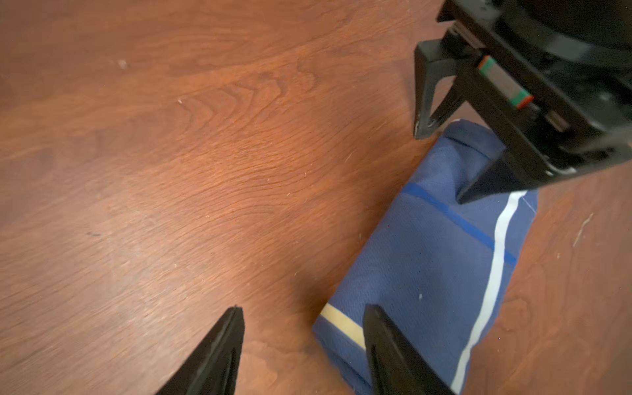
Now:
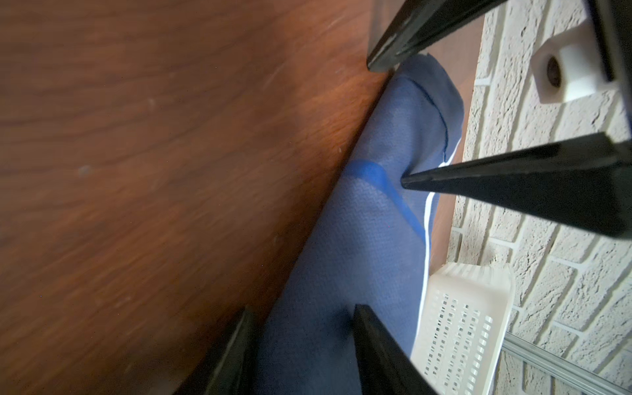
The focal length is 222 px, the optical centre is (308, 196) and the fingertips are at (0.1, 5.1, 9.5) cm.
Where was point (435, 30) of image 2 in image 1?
[448, 107]
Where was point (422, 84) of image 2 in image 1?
[455, 137]
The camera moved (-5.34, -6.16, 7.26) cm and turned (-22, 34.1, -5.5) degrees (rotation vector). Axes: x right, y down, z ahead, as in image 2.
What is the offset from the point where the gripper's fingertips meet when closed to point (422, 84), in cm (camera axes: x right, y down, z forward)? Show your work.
In image 1: (455, 137)
Lens distortion: small
Without the rotation = (455, 137) rotated by (22, -34.1, 5.5) degrees = (323, 60)
Parallax in x = 323 − 422 = -99 px
Pixels from centre = 323 − 308 = 15 px
Depth = (focal length × move right − pixels from centre × move ahead) / parallax = (222 × (-5.34) − 15 × 7.26) / (-99) = (-1185.48 − 108.9) / (-99) = -1294.38 / (-99) = 13.1 cm
Right of the camera ≈ 6.7 cm
Down from the camera ≈ -6.2 cm
Offset = (right, down, depth) − fingertips = (6.7, -6.2, 13.1) − (0.1, 5.1, 9.5) = (6.6, -11.3, 3.6) cm
Between the fingers? no
